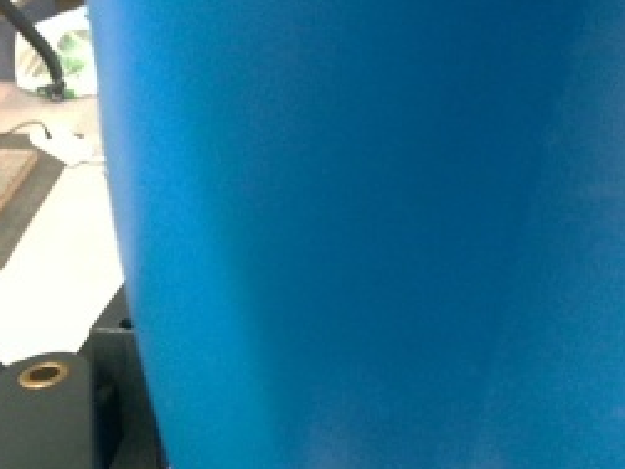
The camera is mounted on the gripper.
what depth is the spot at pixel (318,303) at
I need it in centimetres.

The spot at pixel (318,303) sits about 5.0cm away.

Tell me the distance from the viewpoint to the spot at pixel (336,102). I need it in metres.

The depth is 0.041m.

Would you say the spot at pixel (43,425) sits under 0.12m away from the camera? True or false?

true

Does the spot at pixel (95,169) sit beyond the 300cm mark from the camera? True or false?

false

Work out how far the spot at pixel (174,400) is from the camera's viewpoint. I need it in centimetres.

Roughly 6.4cm from the viewpoint.

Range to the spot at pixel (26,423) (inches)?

2.8in, roughly.

